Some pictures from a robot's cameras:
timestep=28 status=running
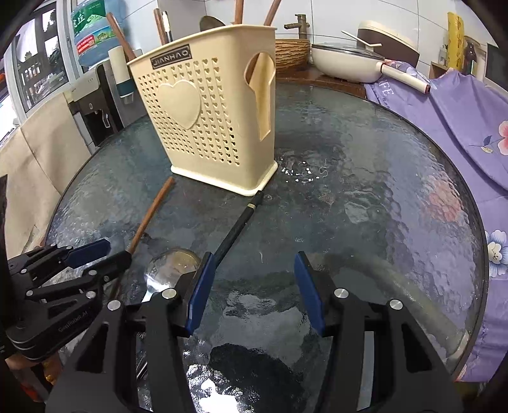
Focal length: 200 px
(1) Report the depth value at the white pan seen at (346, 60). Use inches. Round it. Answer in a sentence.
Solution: That's 18 inches.
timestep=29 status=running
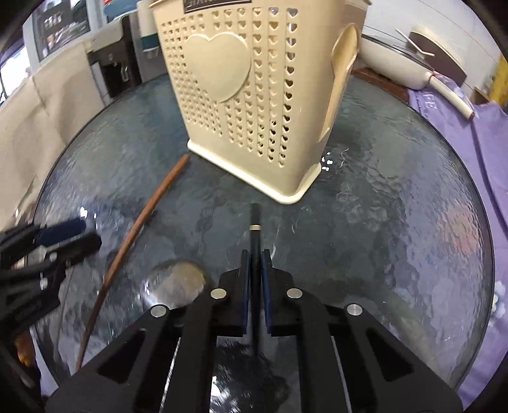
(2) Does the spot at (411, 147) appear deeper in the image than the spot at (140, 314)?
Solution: yes
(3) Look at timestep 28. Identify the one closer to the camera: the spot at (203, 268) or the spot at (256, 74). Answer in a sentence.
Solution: Pretty sure it's the spot at (203, 268).
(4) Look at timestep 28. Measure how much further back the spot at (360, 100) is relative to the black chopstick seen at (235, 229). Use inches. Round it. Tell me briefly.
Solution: 9 inches, approximately.
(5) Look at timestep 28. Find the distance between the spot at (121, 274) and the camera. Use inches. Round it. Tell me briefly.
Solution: 6 inches or so.
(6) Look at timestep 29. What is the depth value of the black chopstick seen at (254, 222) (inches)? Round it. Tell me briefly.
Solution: Maybe 6 inches.
